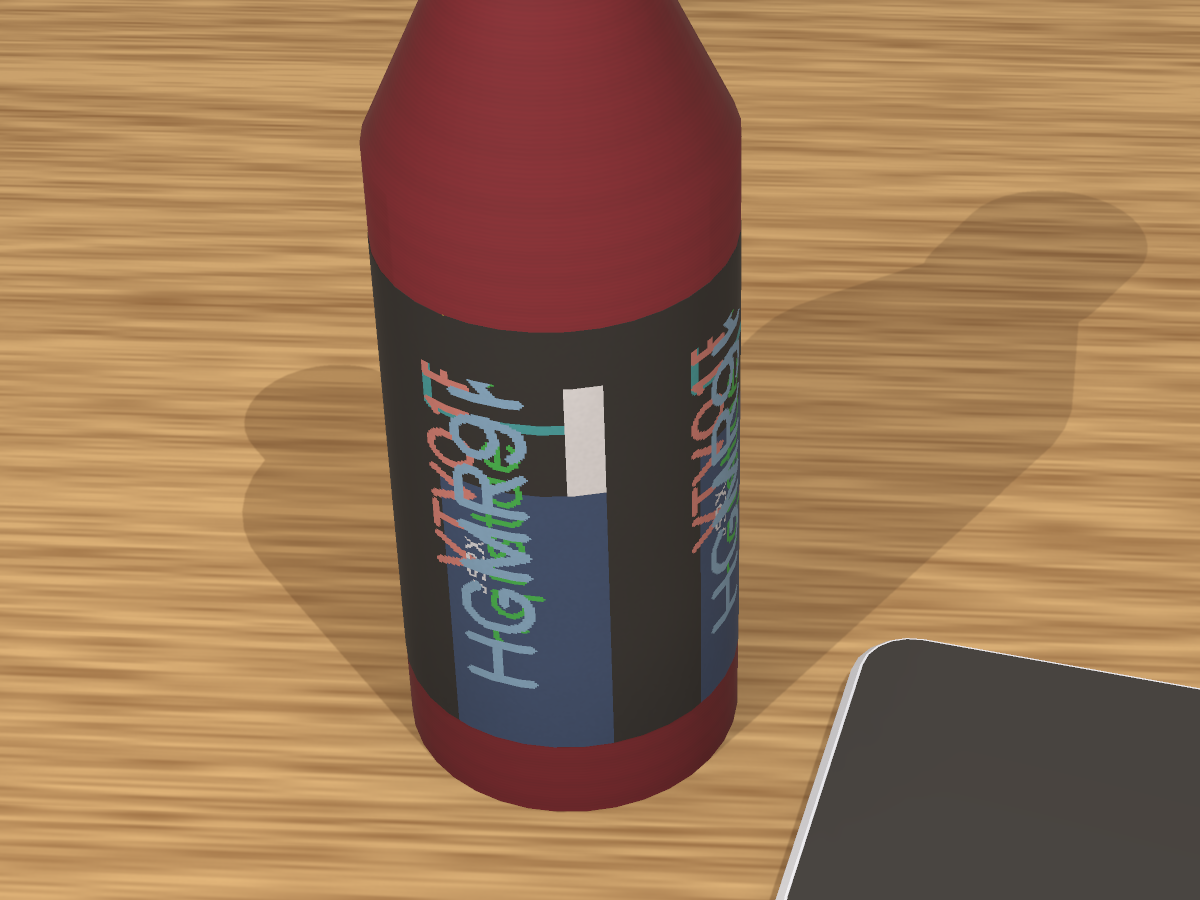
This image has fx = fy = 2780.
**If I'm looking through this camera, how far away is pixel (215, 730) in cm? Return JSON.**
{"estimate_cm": 47.7}

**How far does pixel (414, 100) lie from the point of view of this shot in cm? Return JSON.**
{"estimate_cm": 39.3}

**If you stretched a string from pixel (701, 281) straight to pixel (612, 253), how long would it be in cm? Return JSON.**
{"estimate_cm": 1.9}

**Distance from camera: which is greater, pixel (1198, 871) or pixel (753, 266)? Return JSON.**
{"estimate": "pixel (753, 266)"}

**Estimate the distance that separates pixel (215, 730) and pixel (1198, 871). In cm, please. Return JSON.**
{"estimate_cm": 16.6}

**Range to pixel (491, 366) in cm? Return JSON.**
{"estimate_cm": 40.4}

